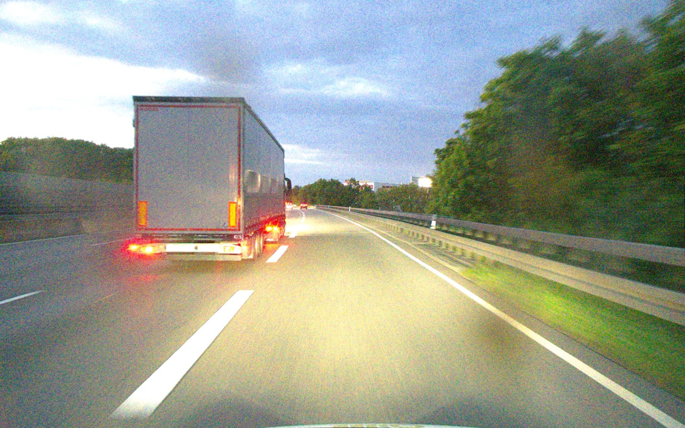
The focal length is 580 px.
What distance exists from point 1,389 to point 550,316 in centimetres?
664

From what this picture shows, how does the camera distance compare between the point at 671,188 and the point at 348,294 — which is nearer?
the point at 348,294

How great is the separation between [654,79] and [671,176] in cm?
278

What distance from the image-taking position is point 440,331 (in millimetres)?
7358

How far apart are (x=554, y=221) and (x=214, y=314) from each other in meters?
14.4

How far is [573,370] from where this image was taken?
559 centimetres

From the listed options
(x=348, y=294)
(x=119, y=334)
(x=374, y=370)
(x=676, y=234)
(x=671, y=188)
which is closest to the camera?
(x=374, y=370)

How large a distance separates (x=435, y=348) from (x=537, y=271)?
4.46 metres

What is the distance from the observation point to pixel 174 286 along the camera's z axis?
37.7 feet

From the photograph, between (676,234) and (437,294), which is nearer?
(437,294)

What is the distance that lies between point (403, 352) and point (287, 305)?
129 inches

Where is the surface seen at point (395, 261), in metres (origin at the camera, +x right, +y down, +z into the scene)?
(1.34, 1.40, 16.44)

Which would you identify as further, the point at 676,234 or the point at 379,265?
the point at 379,265

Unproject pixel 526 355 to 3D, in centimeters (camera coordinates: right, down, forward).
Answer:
(186, 145, 602)

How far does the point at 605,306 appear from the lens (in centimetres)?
818

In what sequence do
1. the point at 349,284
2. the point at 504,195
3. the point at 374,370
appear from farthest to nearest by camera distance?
the point at 504,195 → the point at 349,284 → the point at 374,370

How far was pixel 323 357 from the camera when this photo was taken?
5.98 m

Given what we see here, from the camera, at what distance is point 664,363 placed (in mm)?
5468

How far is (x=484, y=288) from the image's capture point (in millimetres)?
11175

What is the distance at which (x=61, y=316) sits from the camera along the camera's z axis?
8.23 m

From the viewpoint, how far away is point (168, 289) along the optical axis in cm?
1098

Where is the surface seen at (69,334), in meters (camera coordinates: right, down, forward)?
(-3.43, 1.45, 7.09)

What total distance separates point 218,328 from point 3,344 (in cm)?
239
